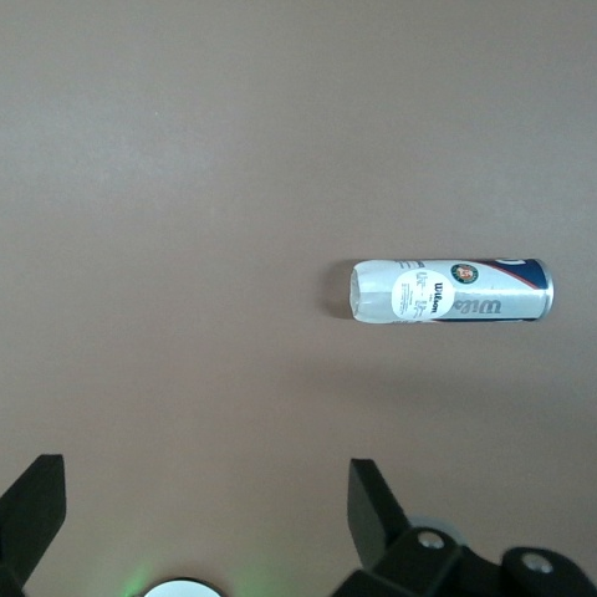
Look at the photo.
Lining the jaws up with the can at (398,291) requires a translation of 191 mm to the right and 43 mm up.
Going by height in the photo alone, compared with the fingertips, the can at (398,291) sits higher.
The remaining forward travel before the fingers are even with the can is 384 mm.
